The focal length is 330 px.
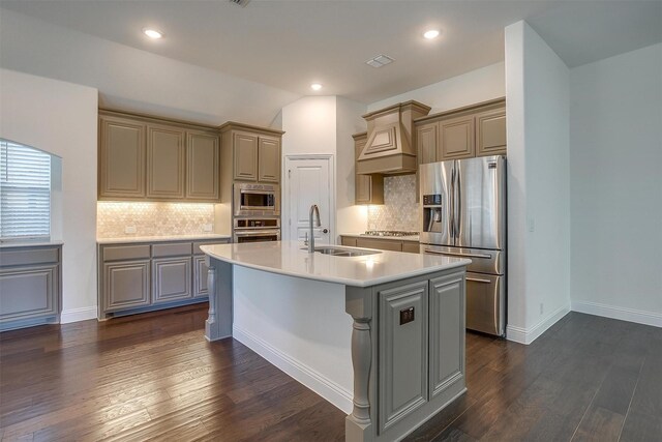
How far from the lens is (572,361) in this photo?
280cm

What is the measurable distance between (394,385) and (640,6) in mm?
3795

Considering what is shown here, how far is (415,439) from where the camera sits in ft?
6.11

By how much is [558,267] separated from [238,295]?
12.0 feet

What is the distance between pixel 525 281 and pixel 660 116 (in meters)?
2.40

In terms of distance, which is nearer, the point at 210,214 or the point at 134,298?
the point at 134,298

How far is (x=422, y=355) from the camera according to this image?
2006mm

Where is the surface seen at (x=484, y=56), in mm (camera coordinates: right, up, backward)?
(1832, 1961, -3994)

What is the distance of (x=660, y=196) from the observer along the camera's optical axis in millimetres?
3609

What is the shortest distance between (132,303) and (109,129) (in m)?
2.22

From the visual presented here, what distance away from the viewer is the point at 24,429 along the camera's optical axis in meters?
1.95

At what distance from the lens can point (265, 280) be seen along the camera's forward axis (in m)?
2.93

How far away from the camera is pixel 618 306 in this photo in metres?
3.91

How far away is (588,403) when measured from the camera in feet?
7.20

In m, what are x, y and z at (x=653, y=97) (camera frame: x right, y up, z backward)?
(3.50, 1.34, -3.64)

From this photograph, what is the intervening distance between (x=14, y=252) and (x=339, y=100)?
14.8 ft

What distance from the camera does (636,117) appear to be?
3.76 meters

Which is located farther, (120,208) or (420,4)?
(120,208)

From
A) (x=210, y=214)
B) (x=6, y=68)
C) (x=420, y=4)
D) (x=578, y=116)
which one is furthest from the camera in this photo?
(x=210, y=214)

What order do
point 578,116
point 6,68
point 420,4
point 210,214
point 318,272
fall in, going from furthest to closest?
point 210,214, point 578,116, point 6,68, point 420,4, point 318,272

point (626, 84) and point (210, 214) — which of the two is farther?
point (210, 214)

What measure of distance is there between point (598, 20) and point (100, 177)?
567 centimetres

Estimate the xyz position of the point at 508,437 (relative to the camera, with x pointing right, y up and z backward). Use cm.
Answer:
(99, -121, -187)
